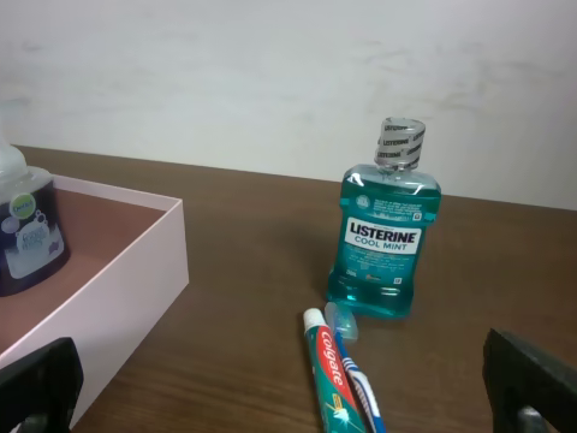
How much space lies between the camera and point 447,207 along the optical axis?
579 mm

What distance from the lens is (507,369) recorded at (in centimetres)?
8.6

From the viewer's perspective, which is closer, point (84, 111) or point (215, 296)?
point (215, 296)

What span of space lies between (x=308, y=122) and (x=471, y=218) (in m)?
0.270

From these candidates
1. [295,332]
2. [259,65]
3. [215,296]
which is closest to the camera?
[295,332]

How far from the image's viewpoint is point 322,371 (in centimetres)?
28.2

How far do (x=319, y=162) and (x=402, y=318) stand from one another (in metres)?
0.318

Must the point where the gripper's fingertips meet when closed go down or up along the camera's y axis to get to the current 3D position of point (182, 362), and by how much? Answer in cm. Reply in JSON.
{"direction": "down", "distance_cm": 8.1}

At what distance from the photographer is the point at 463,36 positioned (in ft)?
1.679

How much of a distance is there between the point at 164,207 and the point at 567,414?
319 millimetres

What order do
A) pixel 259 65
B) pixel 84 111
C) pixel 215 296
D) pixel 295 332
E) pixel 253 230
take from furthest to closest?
pixel 84 111, pixel 259 65, pixel 253 230, pixel 215 296, pixel 295 332

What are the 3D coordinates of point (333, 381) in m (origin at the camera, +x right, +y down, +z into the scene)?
(0.031, 0.116, 0.275)

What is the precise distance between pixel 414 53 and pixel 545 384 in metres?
0.531

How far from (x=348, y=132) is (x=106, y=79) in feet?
1.296

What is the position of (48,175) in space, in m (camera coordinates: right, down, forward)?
(-0.225, -0.039, 0.351)

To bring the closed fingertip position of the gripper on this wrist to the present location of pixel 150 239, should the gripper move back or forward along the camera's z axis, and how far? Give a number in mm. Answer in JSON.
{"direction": "forward", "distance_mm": 201}

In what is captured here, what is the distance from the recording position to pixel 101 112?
640 mm

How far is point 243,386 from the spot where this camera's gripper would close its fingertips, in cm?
21.7

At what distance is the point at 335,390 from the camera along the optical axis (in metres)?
0.269

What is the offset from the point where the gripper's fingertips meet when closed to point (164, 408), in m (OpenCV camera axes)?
(-0.082, 0.100, 0.173)

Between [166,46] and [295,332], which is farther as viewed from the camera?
[166,46]

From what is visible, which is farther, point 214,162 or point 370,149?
point 214,162

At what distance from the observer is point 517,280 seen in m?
0.432

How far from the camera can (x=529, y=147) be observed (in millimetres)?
565

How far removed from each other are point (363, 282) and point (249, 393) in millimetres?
134

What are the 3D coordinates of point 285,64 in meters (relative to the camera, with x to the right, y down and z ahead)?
(-0.005, -0.218, 0.559)

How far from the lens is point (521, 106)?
1.775 ft
